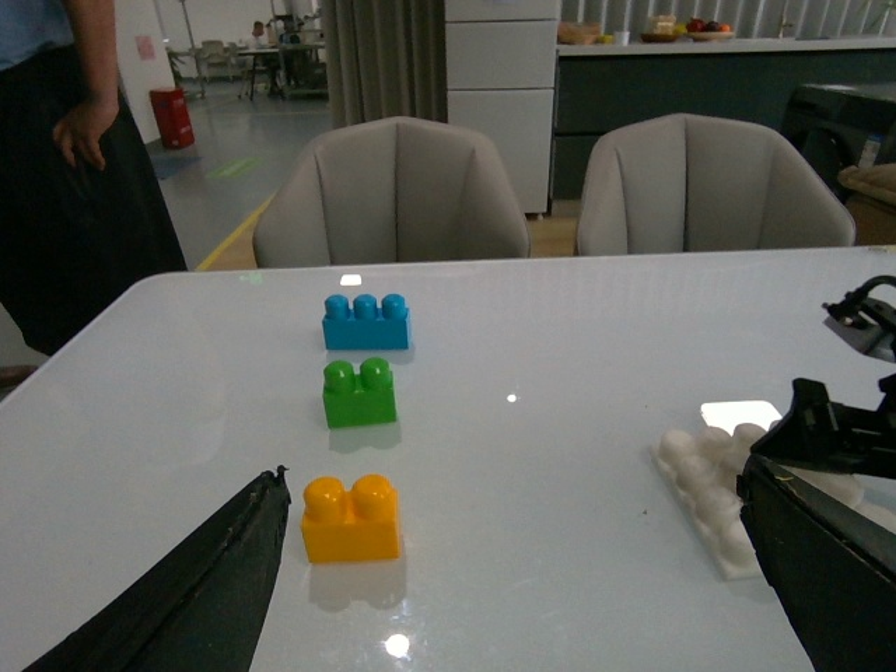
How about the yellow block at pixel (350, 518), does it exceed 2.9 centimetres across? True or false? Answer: True
